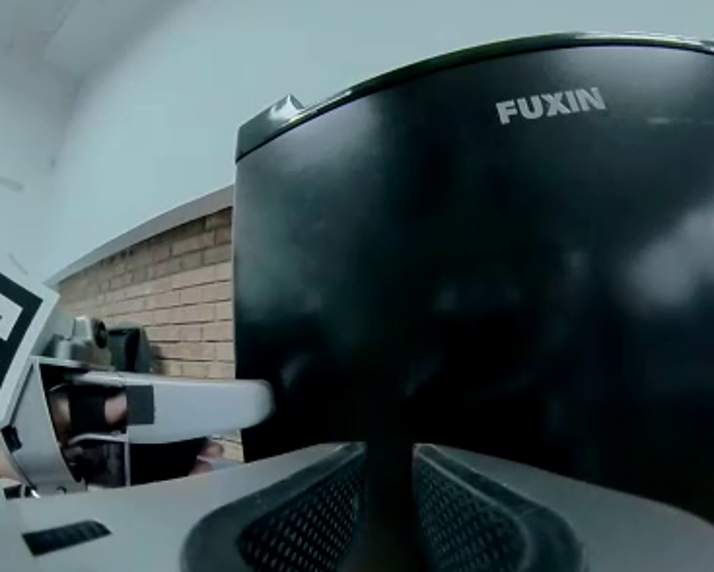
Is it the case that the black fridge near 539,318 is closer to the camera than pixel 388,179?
Yes.
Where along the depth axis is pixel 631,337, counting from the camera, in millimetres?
Estimated at 88 millimetres.
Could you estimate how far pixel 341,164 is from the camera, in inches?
6.4 inches, roughly.
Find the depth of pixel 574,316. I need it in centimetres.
About 10.1 centimetres from the camera.
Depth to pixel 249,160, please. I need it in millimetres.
Depth: 202 millimetres.
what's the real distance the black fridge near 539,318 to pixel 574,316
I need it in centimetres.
My estimate is 1.7 centimetres.
